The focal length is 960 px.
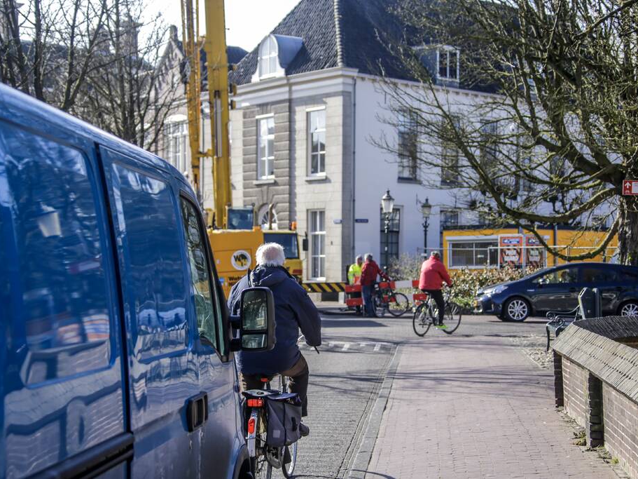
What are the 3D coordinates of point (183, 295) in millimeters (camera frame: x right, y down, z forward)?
(-513, 213, 3644)

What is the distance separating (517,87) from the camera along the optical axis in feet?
60.4

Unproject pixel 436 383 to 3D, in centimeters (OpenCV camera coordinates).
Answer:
(154, 189, 1259)

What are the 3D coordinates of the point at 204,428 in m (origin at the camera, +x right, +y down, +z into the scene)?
(-0.46, 0.76, 3.85)

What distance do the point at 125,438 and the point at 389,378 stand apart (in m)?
10.8

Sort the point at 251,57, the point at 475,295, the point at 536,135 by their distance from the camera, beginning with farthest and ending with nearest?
the point at 251,57, the point at 475,295, the point at 536,135

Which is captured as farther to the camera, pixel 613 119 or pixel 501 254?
pixel 501 254

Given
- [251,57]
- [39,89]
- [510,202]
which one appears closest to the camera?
[39,89]

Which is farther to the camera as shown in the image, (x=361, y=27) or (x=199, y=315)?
(x=361, y=27)

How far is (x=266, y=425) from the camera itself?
19.0 ft

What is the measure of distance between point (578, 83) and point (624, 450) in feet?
34.2

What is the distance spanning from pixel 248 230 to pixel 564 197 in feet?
30.5

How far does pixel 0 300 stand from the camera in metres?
2.06

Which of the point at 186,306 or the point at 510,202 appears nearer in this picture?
the point at 186,306

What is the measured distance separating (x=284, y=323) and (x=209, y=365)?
2556 mm

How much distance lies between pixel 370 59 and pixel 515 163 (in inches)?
863

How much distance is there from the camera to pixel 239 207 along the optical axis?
27.6m

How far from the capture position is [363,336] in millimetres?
20340

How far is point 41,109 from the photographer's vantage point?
255cm

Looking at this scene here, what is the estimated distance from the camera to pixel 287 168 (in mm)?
40755

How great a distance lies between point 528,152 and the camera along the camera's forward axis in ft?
59.4

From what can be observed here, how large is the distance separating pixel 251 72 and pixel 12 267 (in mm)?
41665

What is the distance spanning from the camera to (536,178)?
17.8m
